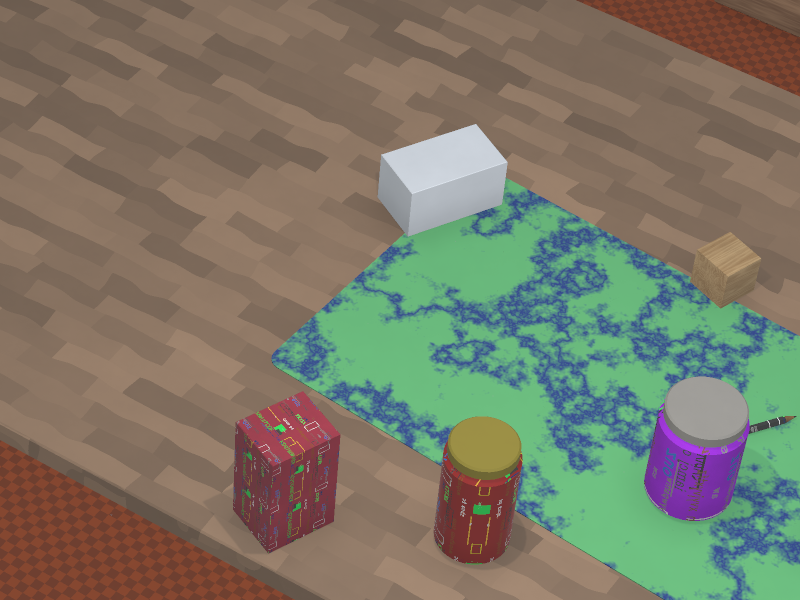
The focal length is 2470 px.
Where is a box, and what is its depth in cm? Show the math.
Location: (442, 179)
Endpoints: (380, 200), (504, 158)
Size in pixels = sqrt((504 - 380)**2 + (200 - 158)**2) = 131 px
Physical size ~ 14.4 cm
Depth = focal length * physical size / size in pixels = 2470 * 14.4 / 131 = 271.5 cm
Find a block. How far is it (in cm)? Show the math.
Location: (725, 270)
Endpoints: (704, 293), (746, 246)
Size in pixels = sqrt((746 - 704)**2 + (293 - 246)**2) = 63 px
Physical size ~ 6.7 cm
Depth = focal length * physical size / size in pixels = 2470 * 6.7 / 63 = 262.7 cm
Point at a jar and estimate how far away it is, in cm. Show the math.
Location: (478, 490)
Endpoints: (439, 485), (516, 495)
Size in pixels = sqrt((516 - 439)**2 + (495 - 485)**2) = 78 px
Physical size ~ 7.4 cm
Depth = focal length * physical size / size in pixels = 2470 * 7.4 / 78 = 234.3 cm
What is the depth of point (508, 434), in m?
2.318
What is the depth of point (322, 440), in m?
2.311
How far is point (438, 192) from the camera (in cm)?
267.0
